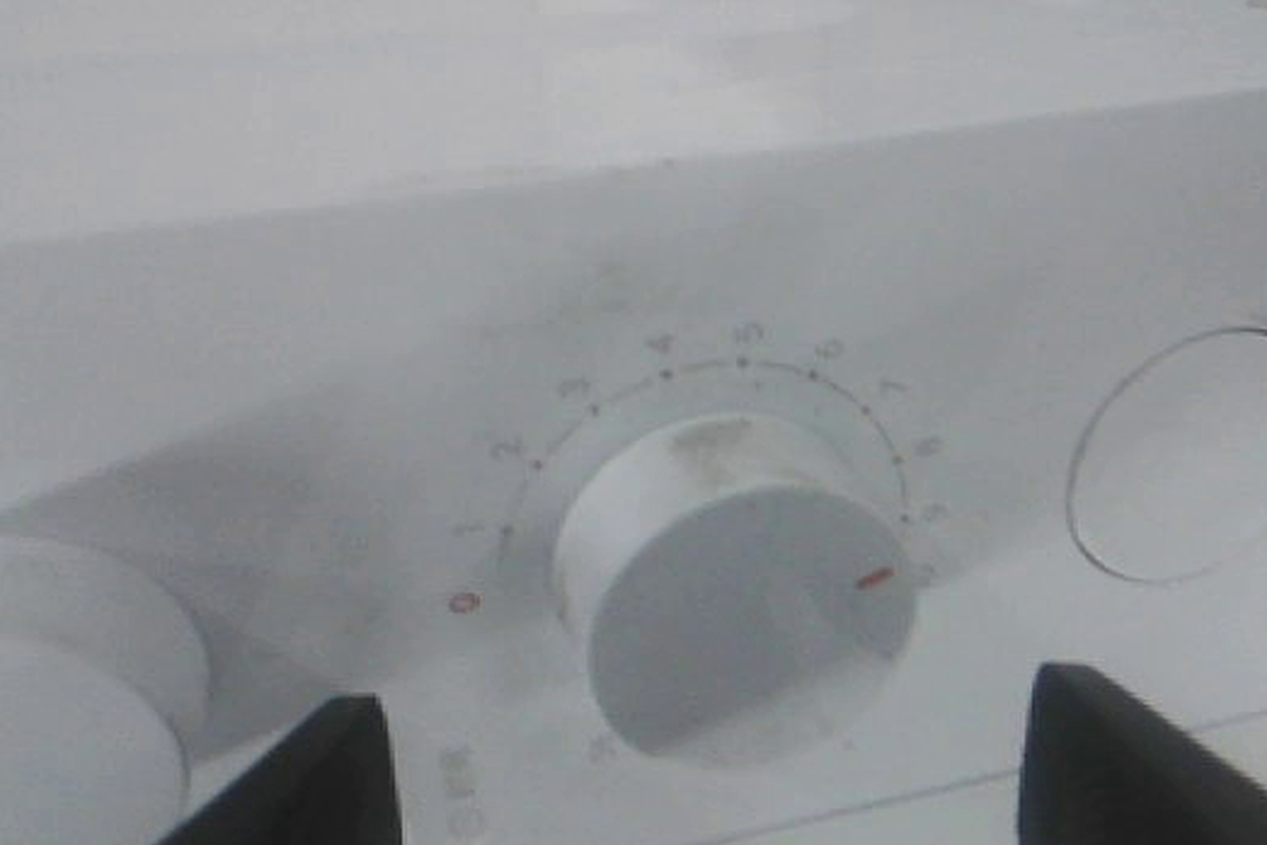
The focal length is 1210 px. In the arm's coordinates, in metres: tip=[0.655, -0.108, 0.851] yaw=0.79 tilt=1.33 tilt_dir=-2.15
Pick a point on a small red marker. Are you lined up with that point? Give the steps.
Small red marker: pixel (875, 579)
Going straight down, the gripper lands at: (1097, 693)
Gap right in the image ≈ -0.010 m
Gap up in the image ≈ 0.013 m
Image right, in the arm's axes = (cos(yaw), sin(yaw)) = (cos(0.79), sin(0.79)) = (0.704, 0.710)
Image up, in the arm's axes = (-sin(yaw), cos(yaw)) = (-0.710, 0.704)
Move = gap right × image right + gap up × image up = -0.010 × (0.704, 0.710) + 0.013 × (-0.710, 0.704) = (-0.016, 0.002) m
New position = tip + move = (0.655, -0.108) + (-0.016, 0.002) = (0.639, -0.106) m
Distance to move = √((-0.016)² + 0.002²) = 0.016 m
Lined up (within 0.02 m)? 0.016 < 0.02, so yes
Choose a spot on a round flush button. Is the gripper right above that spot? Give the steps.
Round flush button: pixel (1197, 458)
Going straight down, the gripper lands at: (1097, 693)
Gap right in the image ≈ -0.023 m, after correcting for the viewing angle (in raw pixels, the point is right of the landing spot)
Gap up in the image ≈ 0.012 m
Image right, in the arm's axes = (cos(yaw), sin(yaw)) = (cos(0.79), sin(0.79)) = (0.704, 0.710)
Image up, in the arm's axes = (-sin(yaw), cos(yaw)) = (-0.710, 0.704)
Move = gap right × image right + gap up × image up = -0.023 × (0.704, 0.710) + 0.012 × (-0.710, 0.704) = (-0.025, -0.008) m
New position = tip + move = (0.655, -0.108) + (-0.025, -0.008) = (0.630, -0.116) m
Distance to move = √((-0.025)² + (-0.008)²) = 0.026 m
Lined up (within 0.02 m)? 0.026 ≥ 0.02, so no
